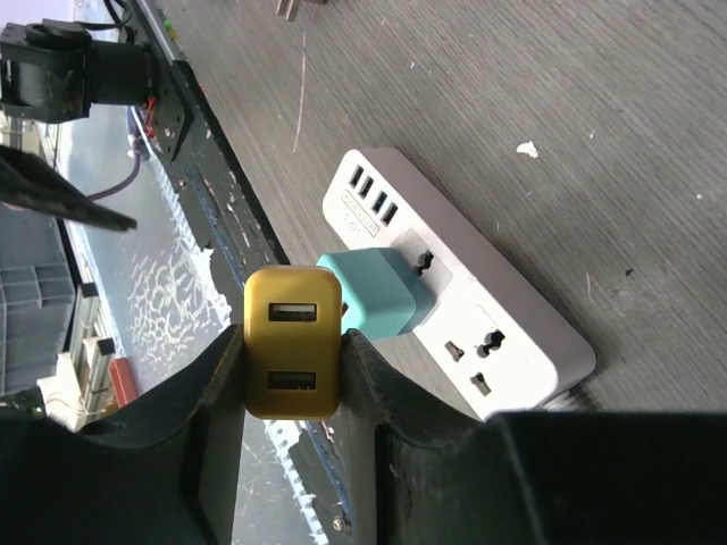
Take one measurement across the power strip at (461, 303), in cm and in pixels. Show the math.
Physical span ~ 15.6 cm
Edges: (337, 171), (550, 398)
Apparent span = sqrt((550 - 337)**2 + (398 - 171)**2) = 311 px
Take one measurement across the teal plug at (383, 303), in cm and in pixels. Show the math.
Physical span ~ 4.4 cm
Edges: (363, 248), (395, 335)
Apparent span = sqrt((395 - 363)**2 + (335 - 248)**2) = 93 px
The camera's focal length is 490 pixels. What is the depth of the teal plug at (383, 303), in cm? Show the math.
Distance from the camera = focal length * physical span / apparent span = 490 * 4.4 / 93 = 23.2 cm
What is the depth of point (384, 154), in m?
0.27
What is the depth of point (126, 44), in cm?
49.8
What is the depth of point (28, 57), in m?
0.42
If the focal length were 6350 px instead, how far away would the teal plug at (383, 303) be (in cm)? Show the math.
Distance from the camera = focal length * physical span / apparent span = 6350 * 4.4 / 93 = 300.4 cm
